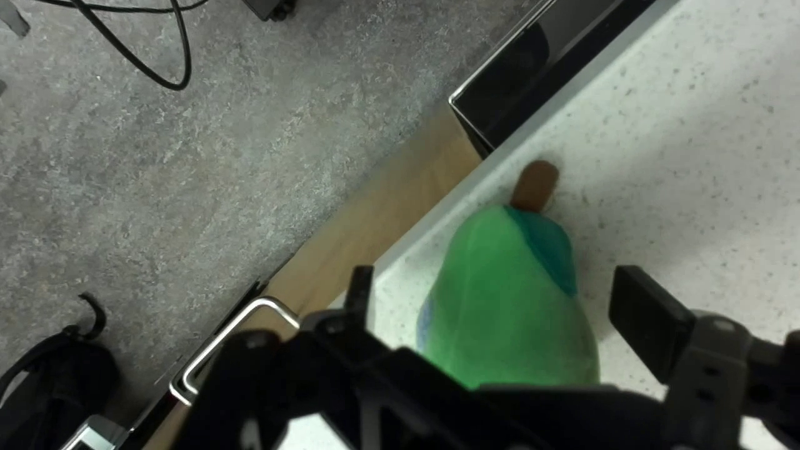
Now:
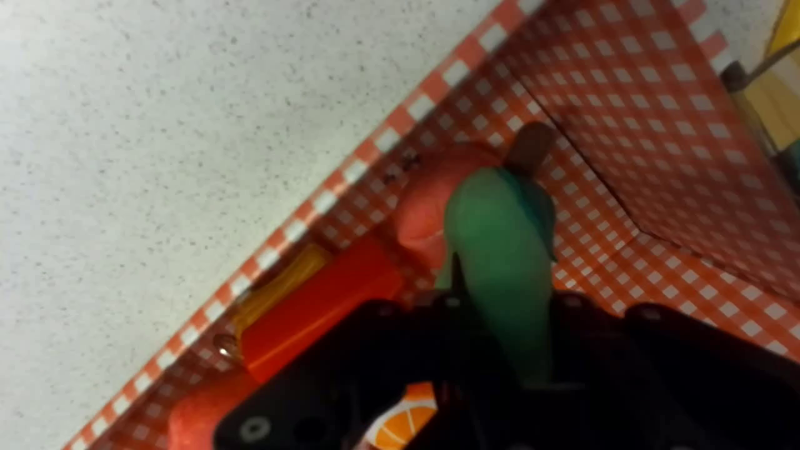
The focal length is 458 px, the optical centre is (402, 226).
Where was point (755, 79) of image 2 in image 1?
out of view
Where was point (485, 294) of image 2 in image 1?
moved
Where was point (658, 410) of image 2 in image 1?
on the gripper
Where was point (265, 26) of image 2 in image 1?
out of view
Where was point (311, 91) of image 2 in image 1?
out of view
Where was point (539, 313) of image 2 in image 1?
on the gripper
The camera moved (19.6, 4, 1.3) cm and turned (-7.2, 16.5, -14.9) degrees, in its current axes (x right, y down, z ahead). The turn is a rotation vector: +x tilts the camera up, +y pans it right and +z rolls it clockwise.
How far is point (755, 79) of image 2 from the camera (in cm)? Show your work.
Same point in image 1: out of view, so can't triangulate
Depth by eye ≈ 10.8 cm
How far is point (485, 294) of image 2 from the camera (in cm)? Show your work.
Same point in image 1: it moved, so can't triangulate
Depth by eye ≈ 13.3 cm
